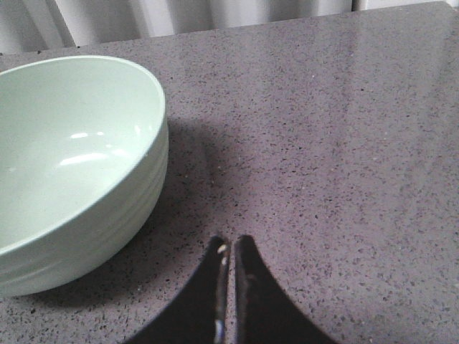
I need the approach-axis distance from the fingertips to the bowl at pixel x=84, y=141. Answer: ~21 cm.
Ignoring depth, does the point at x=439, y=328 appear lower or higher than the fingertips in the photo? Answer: Lower.
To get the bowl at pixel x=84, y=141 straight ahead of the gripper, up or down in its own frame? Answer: Down.
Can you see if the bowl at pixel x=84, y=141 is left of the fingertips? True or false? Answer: True.
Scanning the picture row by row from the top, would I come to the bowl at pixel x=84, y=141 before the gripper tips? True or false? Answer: True.
